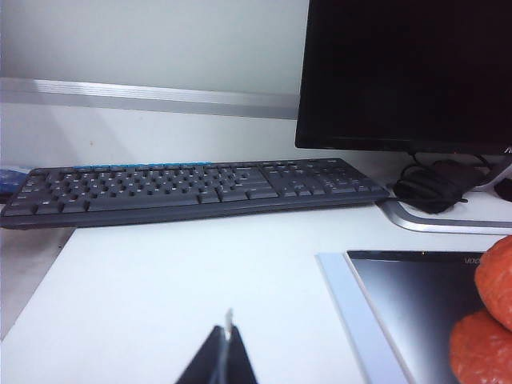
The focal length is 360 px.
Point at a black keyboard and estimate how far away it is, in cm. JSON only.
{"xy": [192, 187], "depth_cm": 44.0}
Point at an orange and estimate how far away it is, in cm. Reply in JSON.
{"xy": [496, 280], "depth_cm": 26.3}
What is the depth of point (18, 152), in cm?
57.9
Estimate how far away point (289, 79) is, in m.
0.586
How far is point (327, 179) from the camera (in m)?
0.493
